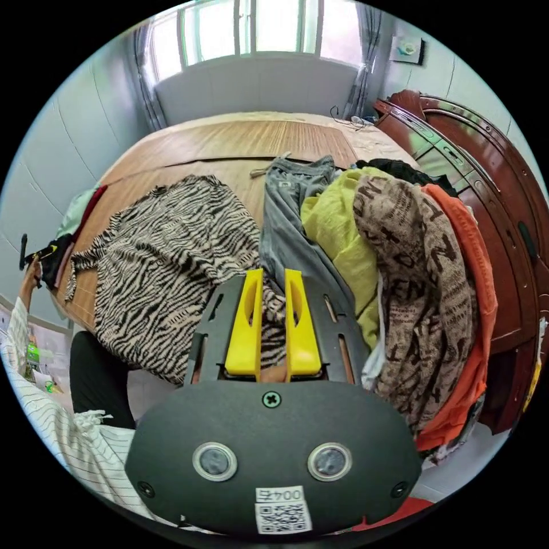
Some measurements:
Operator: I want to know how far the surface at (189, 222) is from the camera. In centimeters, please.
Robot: Close to 42.0 cm.
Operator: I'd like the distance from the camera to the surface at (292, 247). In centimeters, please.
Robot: 32.7 cm or so.
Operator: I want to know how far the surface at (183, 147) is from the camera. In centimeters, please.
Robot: Close to 66.7 cm.
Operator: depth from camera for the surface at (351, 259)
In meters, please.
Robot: 0.266 m.
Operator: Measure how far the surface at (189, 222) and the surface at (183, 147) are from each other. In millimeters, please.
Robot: Looks like 731 mm.
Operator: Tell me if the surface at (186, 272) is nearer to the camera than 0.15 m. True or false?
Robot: false
